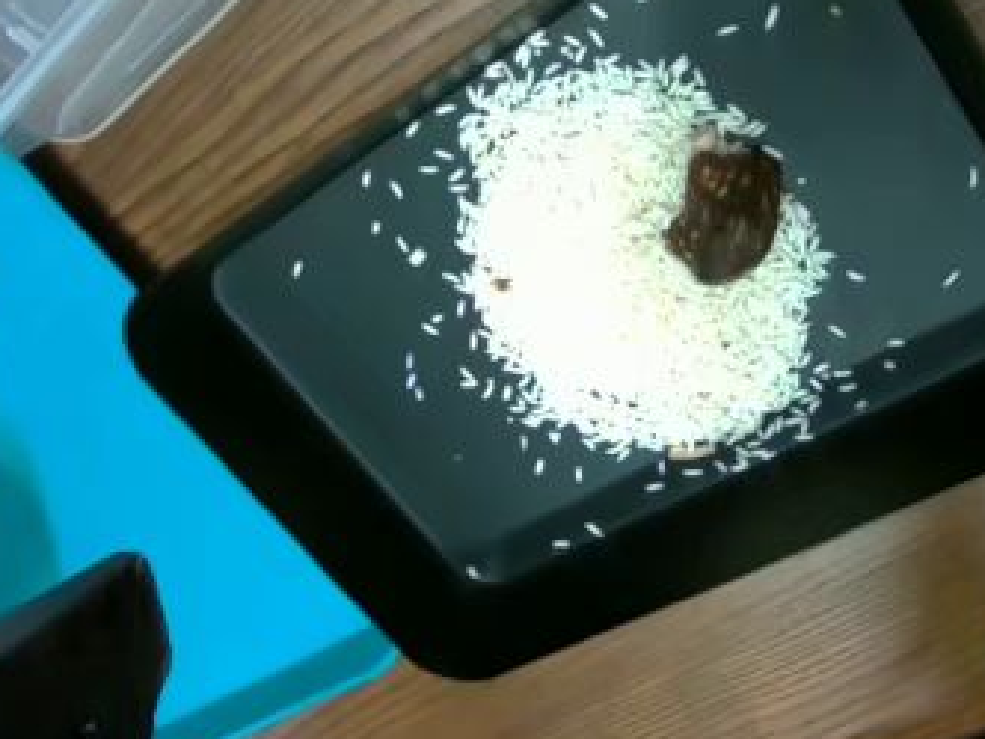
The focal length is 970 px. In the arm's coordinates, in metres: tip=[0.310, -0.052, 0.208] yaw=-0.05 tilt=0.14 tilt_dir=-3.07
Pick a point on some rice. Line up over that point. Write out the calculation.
Rice: at (654, 360)
Where the gripper would land: (683, 68)
Offset right in the picture ≈ -0.005 m
Offset up in the picture ≈ -0.101 m
Picture right, in the arm's axes = (cos(yaw), sin(yaw)) = (cos(-0.05), sin(-0.05)) = (0.999, -0.050)
Picture up, in the arm's axes = (-sin(yaw), cos(yaw)) = (0.050, 0.999)
Move = offset right × picture right + offset up × picture up = -0.005 × (0.999, -0.050) + (-0.101) × (0.050, 0.999) = (-0.010, -0.101) m
Goal = tip + move = (0.310, -0.052) + (-0.010, -0.101) = (0.300, -0.153) m
Distance to move = √((-0.010)² + (-0.101)²) = 0.101 m
Lined up before the move (within 0.02 m)? 0.101 ≥ 0.02, so no
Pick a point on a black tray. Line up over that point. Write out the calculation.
Black tray: at (449, 538)
Where the gripper would land: (683, 68)
Offset right in the picture ≈ -0.083 m
Offset up in the picture ≈ -0.193 m
Picture right, in the arm's axes = (cos(yaw), sin(yaw)) = (cos(-0.05), sin(-0.05)) = (0.999, -0.050)
Picture up, in the arm's axes = (-sin(yaw), cos(yaw)) = (0.050, 0.999)
Move = offset right × picture right + offset up × picture up = -0.083 × (0.999, -0.050) + (-0.193) × (0.050, 0.999) = (-0.093, -0.189) m
Goal = tip + move = (0.310, -0.052) + (-0.093, -0.189) = (0.217, -0.241) m
Distance to move = √((-0.093)² + (-0.189)²) = 0.211 m
Lined up before the move (within 0.02 m)? 0.211 ≥ 0.02, so no
